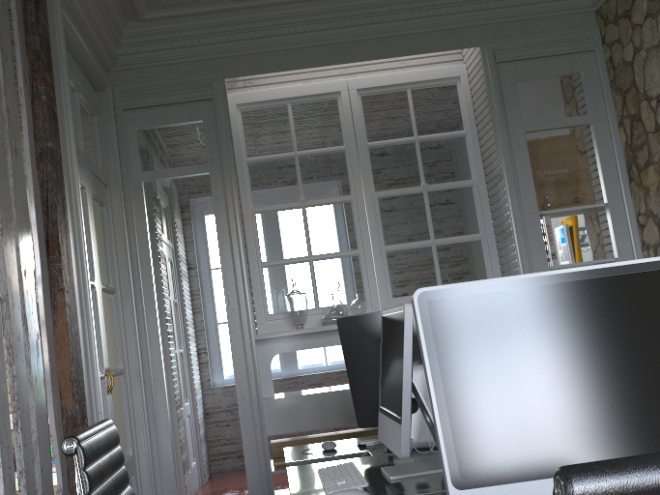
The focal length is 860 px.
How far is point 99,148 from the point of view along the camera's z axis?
444cm

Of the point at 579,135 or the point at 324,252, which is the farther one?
the point at 579,135

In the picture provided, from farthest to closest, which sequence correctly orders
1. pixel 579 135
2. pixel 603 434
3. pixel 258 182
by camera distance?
1. pixel 579 135
2. pixel 258 182
3. pixel 603 434

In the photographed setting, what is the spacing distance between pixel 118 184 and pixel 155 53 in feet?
2.55

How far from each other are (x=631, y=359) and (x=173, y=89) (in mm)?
3759

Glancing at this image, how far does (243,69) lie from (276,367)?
4.31m

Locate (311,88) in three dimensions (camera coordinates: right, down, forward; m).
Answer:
(-0.11, -0.96, 5.16)

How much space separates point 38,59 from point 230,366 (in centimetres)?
569

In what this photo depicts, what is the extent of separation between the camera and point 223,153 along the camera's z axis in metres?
4.72

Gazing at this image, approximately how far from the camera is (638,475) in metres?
0.75

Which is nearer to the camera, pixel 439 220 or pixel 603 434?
pixel 603 434

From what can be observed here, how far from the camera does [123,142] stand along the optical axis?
469 cm

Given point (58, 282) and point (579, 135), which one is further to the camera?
point (579, 135)

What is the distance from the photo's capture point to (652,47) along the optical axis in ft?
14.4

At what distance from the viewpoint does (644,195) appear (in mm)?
4725

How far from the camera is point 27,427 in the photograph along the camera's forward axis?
251cm

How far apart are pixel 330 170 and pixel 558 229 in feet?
4.48

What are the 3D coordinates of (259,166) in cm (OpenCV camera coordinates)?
(-42, -49, 512)

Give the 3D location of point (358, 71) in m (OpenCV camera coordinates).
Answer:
(0.18, -1.08, 5.23)

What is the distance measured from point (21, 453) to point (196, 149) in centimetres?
262

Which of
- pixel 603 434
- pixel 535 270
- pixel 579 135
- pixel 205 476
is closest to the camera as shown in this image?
pixel 603 434

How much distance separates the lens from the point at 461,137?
17.1 ft

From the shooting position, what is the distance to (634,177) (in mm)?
4801
